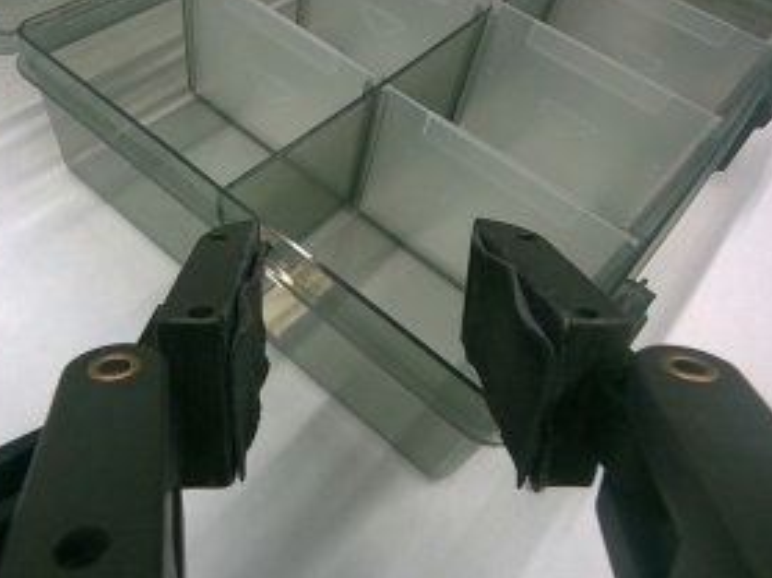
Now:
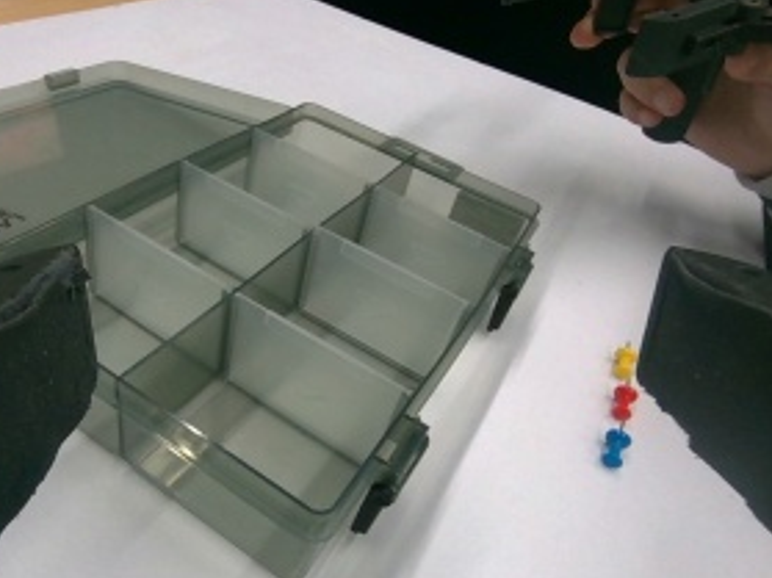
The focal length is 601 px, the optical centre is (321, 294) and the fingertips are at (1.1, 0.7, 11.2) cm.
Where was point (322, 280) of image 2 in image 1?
[491, 85]
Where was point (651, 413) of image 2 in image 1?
out of view
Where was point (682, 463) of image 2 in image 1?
out of view
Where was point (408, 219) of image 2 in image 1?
[622, 1]
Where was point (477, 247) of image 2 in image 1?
[723, 45]
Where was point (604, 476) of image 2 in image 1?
out of view
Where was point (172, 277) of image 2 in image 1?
[298, 65]
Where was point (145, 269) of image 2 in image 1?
[261, 55]
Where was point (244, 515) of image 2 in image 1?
[381, 387]
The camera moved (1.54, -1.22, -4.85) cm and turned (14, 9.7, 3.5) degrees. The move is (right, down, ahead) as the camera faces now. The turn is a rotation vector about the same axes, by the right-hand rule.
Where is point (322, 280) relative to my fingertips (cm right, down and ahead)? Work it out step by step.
In image 1: (491, 85)
Lens distortion: small
Without the rotation = (491, 85) rotated by (-14, -9.7, -3.5) degrees = (371, 237)
Parallax in x = 371 − 322 = 49 px
Pixels from centre = 371 − 321 = 50 px
Depth = (focal length × move right − pixels from centre × move ahead) / parallax = (601 × 1.54 − 50 × (-4.85)) / 49 = (925.54 − (-242.5)) / 49 = 1168.04 / 49 = 23.8 cm
Right of the camera = (x − centre x) × depth / focal length = (322 − 321) × 23.8 / 601 = 0.0 cm
Down from the camera = (y − centre y) × depth / focal length = (280 − 294) × 23.8 / 601 = -0.6 cm
From the fingertips = (right, down, depth) − fingertips = (0.0, -0.6, 23.8) − (1.1, 0.7, 11.2) = (-1.1, -1.3, 12.6) cm
Is that point where the fingertips would close? no
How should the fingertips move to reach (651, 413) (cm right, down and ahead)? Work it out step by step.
In image 1: out of view, so can't triangulate
Estimated depth ≈ 24.5 cm
Right of the camera ≈ 13.6 cm
Down from the camera ≈ 4.9 cm
From the fingertips = (right, down, depth) − fingertips = (13.6, 4.9, 24.5) − (1.1, 0.7, 11.2) = (12.5, 4.2, 13.3) cm
Is that point where the fingertips would close? no
